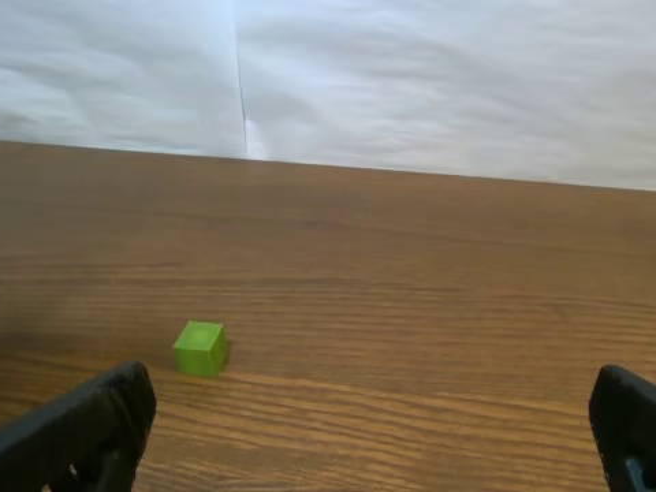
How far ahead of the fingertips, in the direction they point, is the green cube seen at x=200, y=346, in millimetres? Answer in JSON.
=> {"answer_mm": 160}
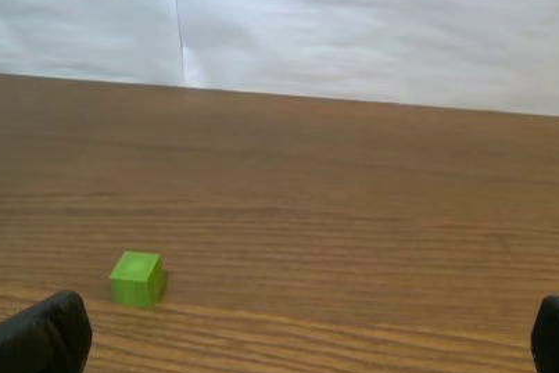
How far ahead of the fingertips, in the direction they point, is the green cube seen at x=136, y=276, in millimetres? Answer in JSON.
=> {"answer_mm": 160}
